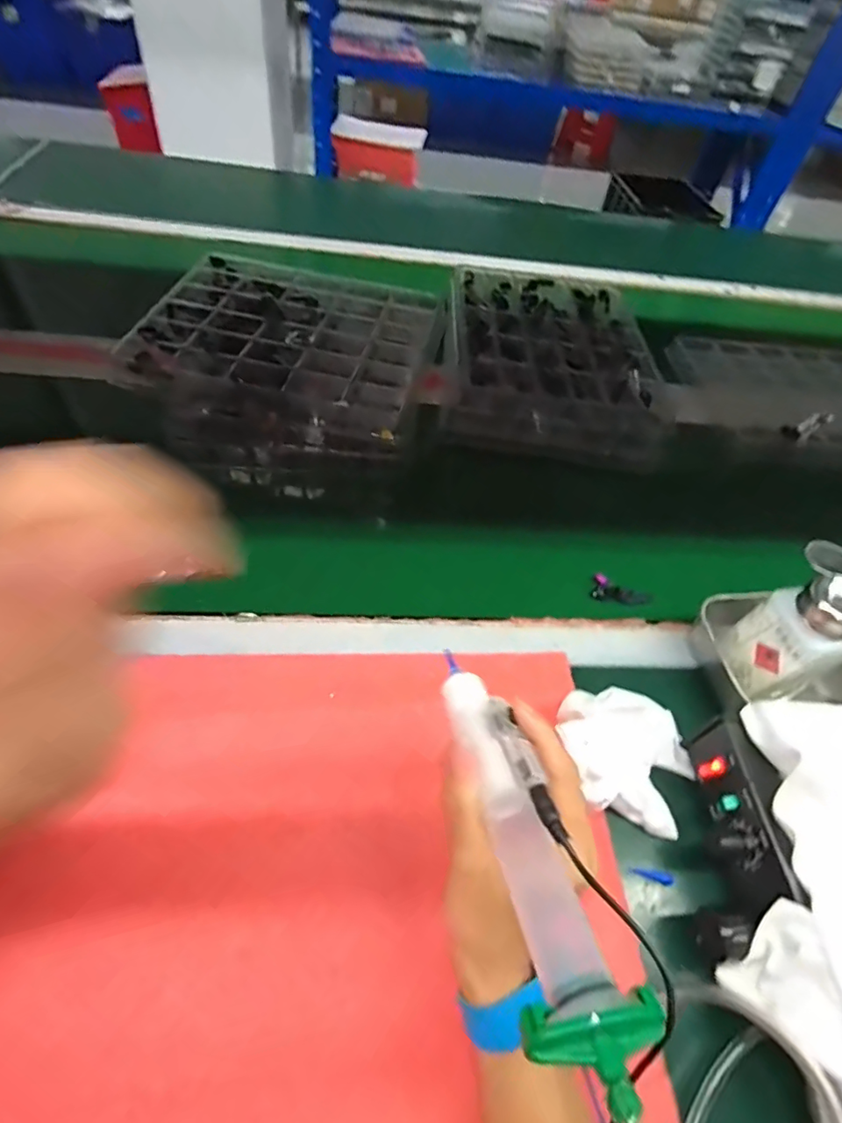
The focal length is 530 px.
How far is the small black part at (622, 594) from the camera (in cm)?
47.8
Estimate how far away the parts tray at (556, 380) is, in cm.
65.1
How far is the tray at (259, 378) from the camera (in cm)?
58.9
